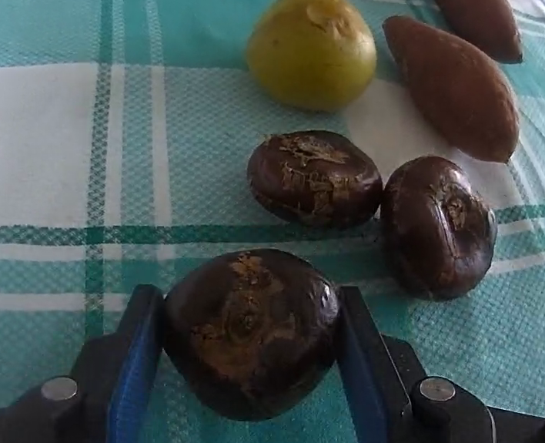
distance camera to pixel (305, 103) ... 7 in
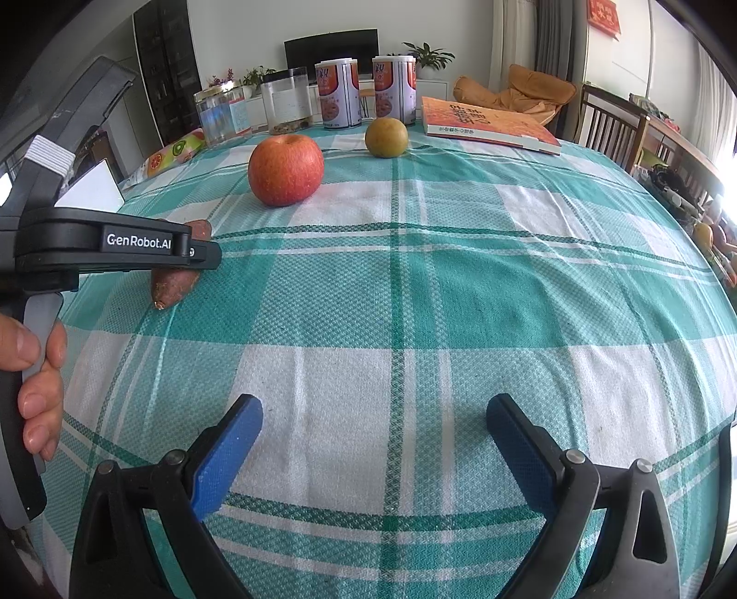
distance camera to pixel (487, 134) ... 12 in
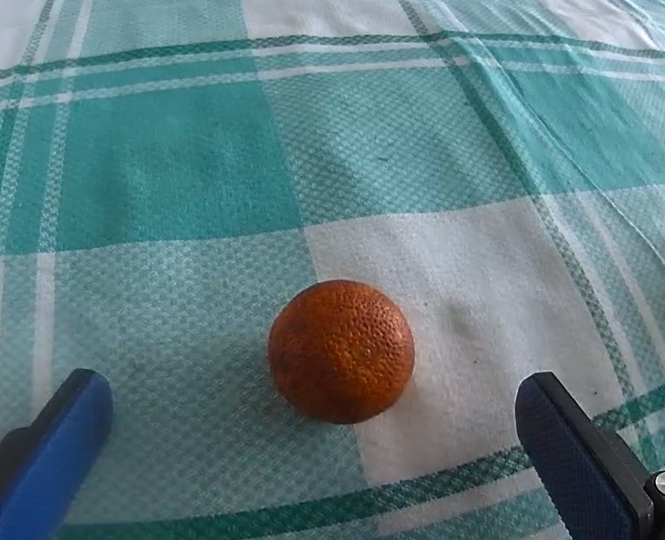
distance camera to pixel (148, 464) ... 4 in
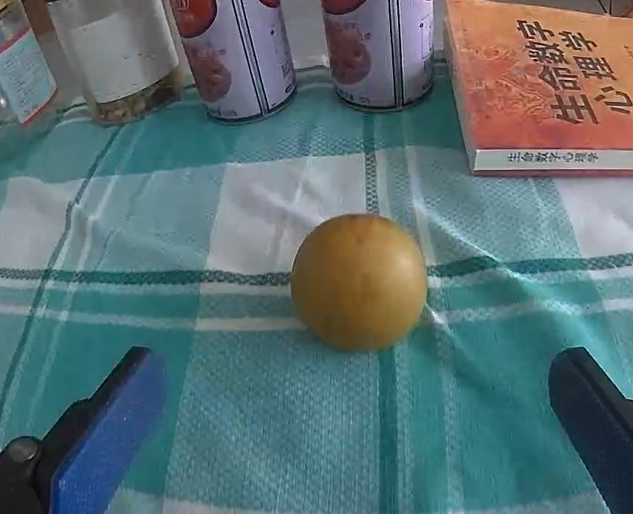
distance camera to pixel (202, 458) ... 6 in
